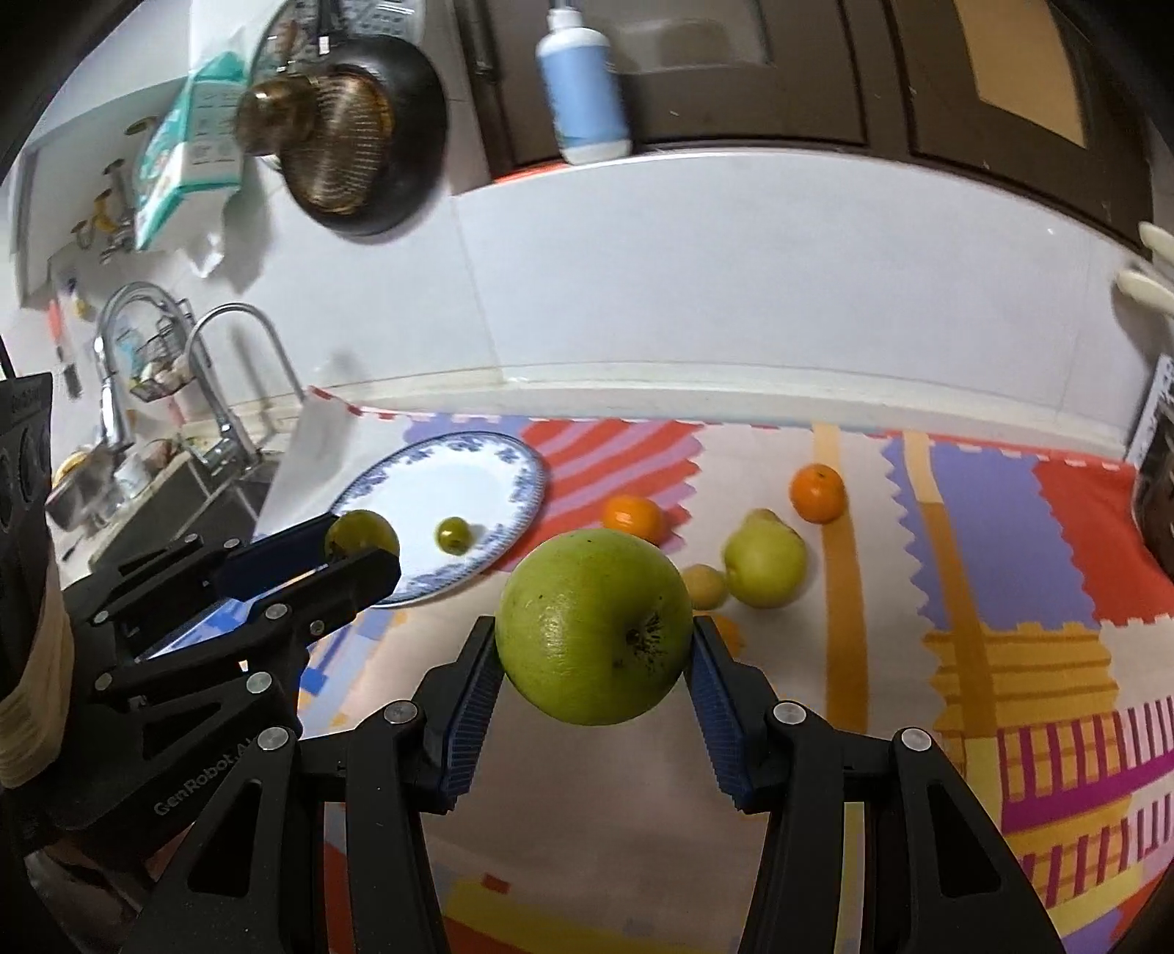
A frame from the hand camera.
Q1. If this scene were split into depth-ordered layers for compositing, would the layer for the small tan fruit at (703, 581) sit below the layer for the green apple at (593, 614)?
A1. yes

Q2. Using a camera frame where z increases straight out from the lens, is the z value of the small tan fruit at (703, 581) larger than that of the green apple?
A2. yes

